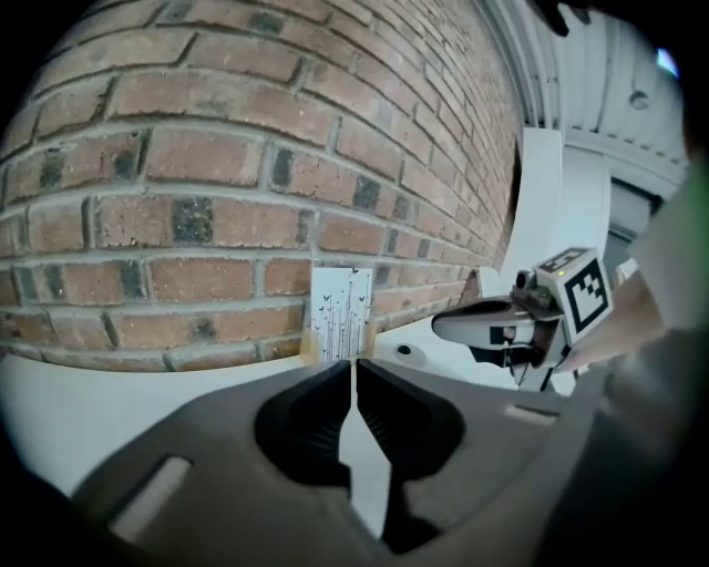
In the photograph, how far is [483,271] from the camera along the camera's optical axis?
613 mm

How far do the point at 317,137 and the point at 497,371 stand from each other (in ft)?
1.540

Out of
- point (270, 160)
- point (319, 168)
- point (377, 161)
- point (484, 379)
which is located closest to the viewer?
point (270, 160)

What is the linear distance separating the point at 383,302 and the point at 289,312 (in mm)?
181

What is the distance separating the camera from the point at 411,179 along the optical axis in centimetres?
24.7

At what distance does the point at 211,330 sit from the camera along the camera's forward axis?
15.4 centimetres

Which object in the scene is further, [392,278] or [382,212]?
[392,278]

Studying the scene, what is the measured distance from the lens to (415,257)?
0.332 metres

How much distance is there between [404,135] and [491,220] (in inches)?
26.97

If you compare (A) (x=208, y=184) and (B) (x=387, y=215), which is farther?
(B) (x=387, y=215)

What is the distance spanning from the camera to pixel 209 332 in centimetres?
15.4

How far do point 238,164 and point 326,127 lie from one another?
10.2 cm

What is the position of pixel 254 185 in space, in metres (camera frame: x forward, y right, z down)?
(0.134, -0.095, -0.091)

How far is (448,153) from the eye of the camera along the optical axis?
279 millimetres

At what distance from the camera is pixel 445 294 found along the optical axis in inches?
20.29

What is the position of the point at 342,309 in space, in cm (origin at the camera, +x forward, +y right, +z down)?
(21.5, -1.4, 3.8)

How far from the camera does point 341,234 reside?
21.2 centimetres

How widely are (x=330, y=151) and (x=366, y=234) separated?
0.118 meters

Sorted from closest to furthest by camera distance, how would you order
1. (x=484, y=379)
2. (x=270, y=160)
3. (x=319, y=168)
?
(x=270, y=160) < (x=319, y=168) < (x=484, y=379)

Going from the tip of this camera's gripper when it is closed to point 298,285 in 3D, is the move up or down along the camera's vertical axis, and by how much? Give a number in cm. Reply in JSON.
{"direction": "up", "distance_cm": 4.8}

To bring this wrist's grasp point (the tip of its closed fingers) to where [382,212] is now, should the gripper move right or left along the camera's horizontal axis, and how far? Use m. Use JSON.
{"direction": "right", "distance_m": 0.036}

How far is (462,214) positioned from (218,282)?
543 millimetres

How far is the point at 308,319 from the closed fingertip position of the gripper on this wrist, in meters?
0.140

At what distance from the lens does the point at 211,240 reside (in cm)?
12.9

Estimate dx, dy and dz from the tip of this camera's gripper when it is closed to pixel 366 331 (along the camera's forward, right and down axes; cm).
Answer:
(13.9, 1.1, 2.5)

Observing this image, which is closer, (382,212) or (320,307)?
(320,307)

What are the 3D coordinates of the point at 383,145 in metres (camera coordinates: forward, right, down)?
(0.194, 0.042, -0.188)
